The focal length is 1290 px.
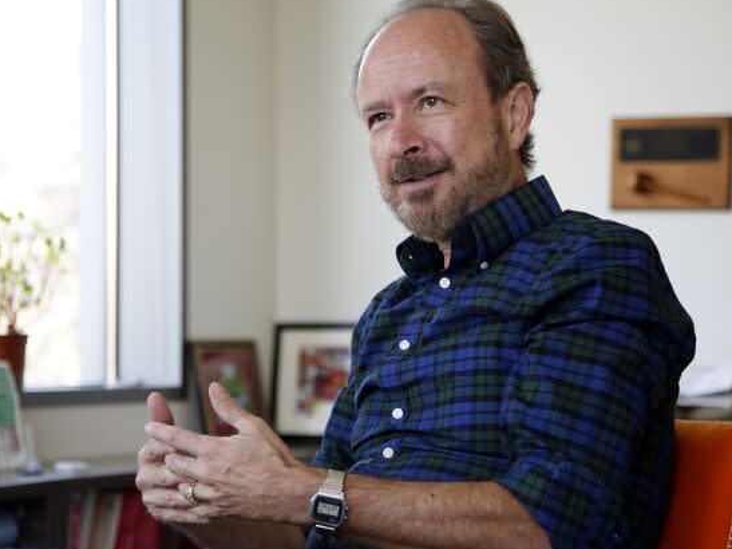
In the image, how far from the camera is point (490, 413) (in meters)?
1.66

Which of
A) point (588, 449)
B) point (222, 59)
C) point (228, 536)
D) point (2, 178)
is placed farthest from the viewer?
point (222, 59)

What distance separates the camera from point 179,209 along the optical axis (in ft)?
13.3

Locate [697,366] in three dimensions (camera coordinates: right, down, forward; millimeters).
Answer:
(971, 268, 3765)

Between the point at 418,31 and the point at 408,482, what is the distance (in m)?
0.73

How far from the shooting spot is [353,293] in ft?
14.3

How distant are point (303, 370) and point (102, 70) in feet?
3.93

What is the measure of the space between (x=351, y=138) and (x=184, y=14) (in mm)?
711

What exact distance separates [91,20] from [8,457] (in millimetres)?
1349

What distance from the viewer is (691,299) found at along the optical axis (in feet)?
12.7

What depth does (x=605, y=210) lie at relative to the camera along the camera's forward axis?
4009 millimetres

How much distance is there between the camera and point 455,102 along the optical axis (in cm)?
194

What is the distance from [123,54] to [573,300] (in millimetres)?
2570

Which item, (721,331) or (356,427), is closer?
(356,427)

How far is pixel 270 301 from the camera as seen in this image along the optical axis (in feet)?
14.7

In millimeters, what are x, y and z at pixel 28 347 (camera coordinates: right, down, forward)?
(-955, 207, 3644)

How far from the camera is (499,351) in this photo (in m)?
1.68

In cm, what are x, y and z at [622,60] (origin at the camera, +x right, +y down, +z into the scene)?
(79, -66, 399)

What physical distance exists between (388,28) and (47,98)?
6.38ft

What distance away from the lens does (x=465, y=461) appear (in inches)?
65.5

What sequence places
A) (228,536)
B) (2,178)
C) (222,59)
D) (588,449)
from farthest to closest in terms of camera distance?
(222,59) > (2,178) > (228,536) > (588,449)

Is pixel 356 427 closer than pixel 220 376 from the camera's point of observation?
Yes

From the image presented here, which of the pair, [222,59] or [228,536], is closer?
[228,536]
